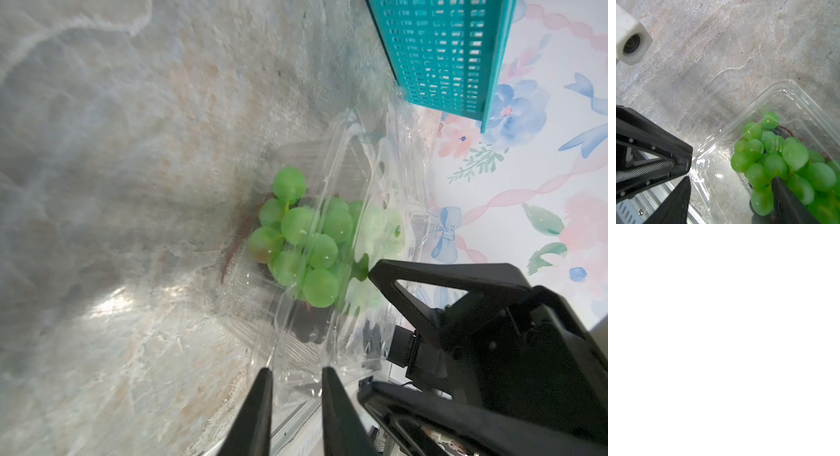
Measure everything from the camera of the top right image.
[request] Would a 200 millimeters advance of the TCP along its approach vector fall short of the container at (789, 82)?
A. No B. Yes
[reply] A. No
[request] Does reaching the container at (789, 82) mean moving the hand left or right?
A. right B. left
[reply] A. right
